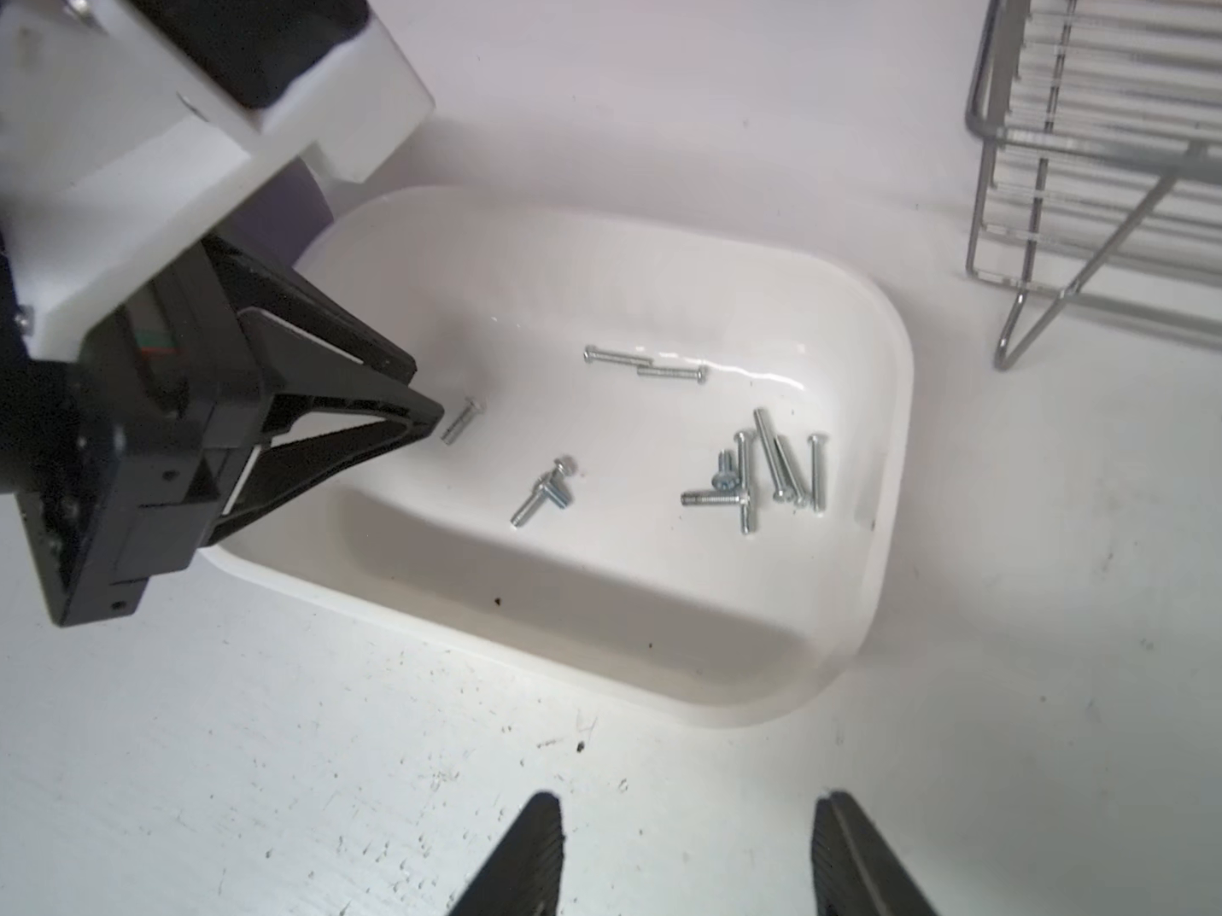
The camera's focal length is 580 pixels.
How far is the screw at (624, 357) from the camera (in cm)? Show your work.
Real size ≈ 3.3 cm
Edge pixels: (584, 353), (652, 360)
Size in the image = √((652 − 584)² + (360 − 353)²) = 68 px
Depth = focal length × real size / size in the image = 580 × 3.3 / 68 = 28.1 cm
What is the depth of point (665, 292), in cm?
26.3
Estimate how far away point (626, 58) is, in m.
0.373
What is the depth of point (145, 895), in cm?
21.2
